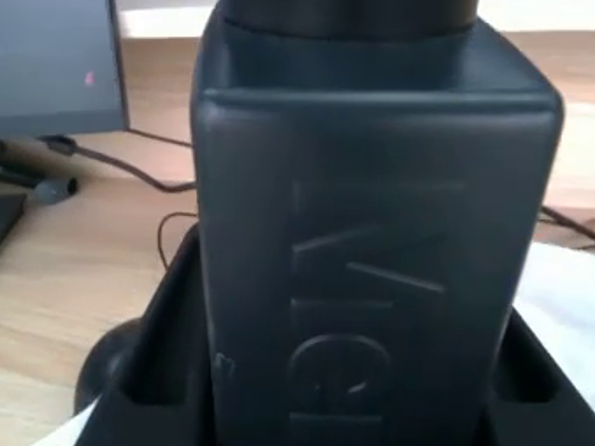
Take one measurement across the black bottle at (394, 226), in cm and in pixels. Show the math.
Physical size ≈ 3.5 cm
Edge pixels: (200, 226), (532, 226)
Apparent size = 532 − 200 = 332 px
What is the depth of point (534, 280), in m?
0.252
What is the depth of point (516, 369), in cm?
9.1
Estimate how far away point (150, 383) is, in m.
0.085
